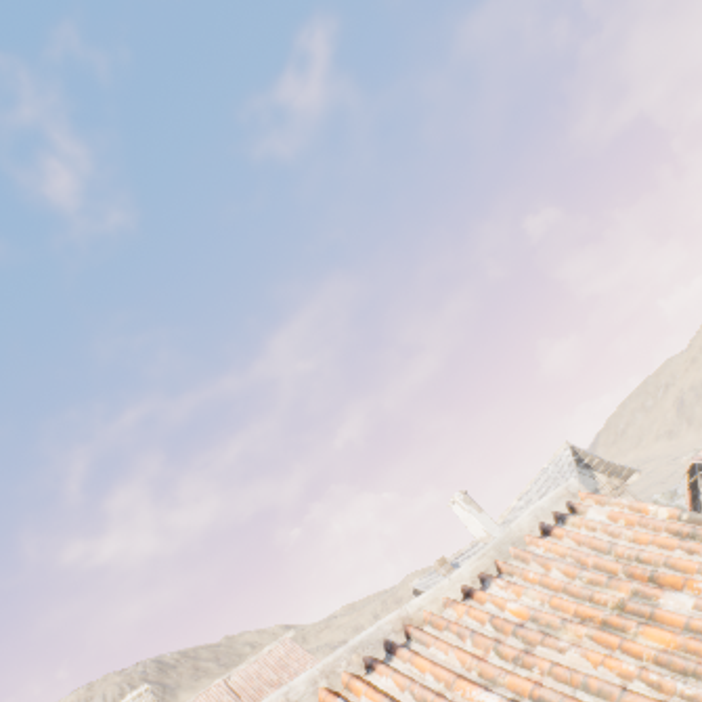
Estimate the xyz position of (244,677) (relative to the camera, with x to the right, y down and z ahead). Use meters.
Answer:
(-5.34, 16.53, 31.58)

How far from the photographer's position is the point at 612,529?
4.80m

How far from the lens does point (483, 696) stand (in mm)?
3511

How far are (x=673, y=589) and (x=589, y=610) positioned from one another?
22.4 inches

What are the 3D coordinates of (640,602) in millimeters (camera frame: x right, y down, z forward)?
(1845, 1614, 3959)

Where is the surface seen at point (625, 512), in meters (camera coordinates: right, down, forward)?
(2.19, 1.31, 5.06)

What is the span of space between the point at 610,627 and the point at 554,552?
1.01 metres

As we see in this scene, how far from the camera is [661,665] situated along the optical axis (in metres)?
3.38

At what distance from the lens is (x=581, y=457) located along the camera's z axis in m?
29.2

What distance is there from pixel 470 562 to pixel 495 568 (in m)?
0.20

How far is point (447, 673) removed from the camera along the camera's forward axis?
3.78m

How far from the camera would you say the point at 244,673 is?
31884 mm

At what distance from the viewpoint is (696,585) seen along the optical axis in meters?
3.91

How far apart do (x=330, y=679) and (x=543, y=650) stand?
4.51 feet

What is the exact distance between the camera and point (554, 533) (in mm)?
5024

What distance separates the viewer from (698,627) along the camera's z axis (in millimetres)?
3543
